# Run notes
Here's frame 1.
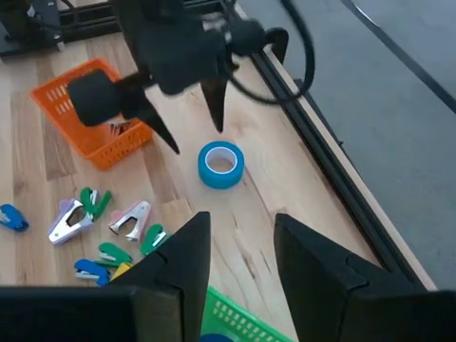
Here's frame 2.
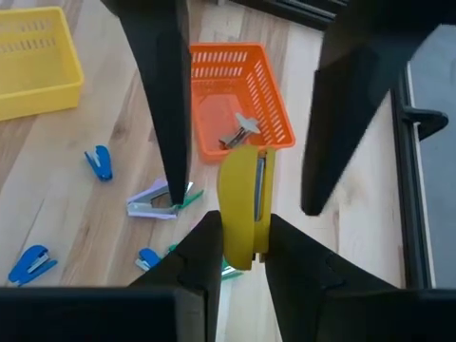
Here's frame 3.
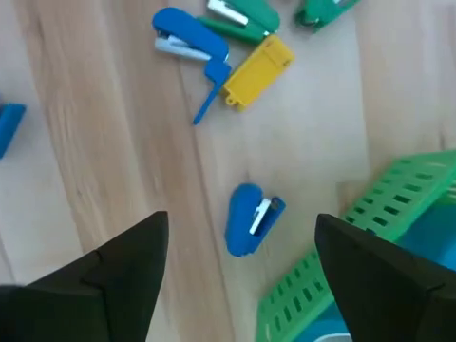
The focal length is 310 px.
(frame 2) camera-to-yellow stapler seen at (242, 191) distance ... 0.09 m
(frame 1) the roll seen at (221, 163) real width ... 0.06 m
